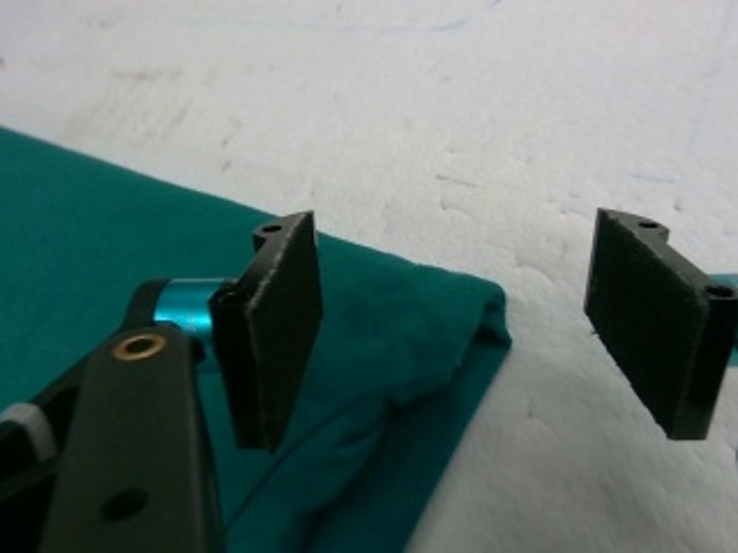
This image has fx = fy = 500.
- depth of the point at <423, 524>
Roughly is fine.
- roughly 4 inches
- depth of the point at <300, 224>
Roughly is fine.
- roughly 4 inches
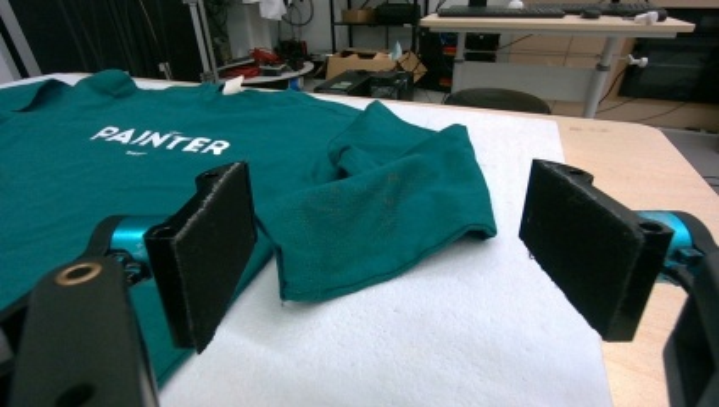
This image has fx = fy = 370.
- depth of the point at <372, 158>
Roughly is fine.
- roughly 11 inches
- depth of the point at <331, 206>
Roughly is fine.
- roughly 8 inches
